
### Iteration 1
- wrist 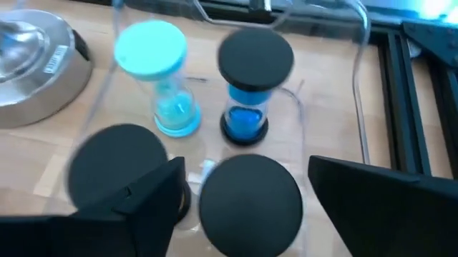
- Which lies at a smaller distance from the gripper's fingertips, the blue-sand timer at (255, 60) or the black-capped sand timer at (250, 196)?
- The black-capped sand timer.
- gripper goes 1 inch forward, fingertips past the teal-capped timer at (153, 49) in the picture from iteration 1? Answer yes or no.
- No.
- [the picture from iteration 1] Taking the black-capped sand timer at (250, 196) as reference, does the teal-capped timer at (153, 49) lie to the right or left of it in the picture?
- Left.

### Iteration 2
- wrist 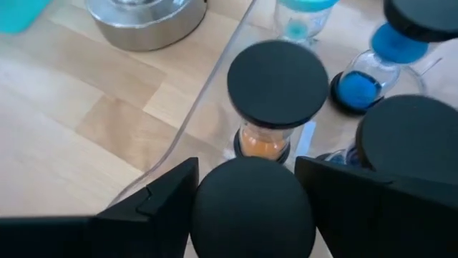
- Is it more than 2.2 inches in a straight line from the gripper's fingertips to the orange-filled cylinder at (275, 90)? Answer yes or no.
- No.
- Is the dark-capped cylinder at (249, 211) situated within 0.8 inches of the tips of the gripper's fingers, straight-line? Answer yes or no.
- No.
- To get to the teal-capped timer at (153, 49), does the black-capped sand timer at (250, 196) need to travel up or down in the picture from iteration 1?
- Up.

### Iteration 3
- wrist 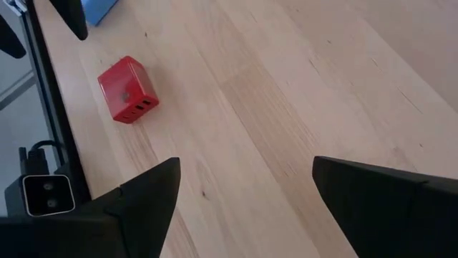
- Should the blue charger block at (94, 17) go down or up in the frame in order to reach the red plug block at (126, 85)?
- Down.
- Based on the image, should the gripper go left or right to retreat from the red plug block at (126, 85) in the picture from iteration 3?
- Right.
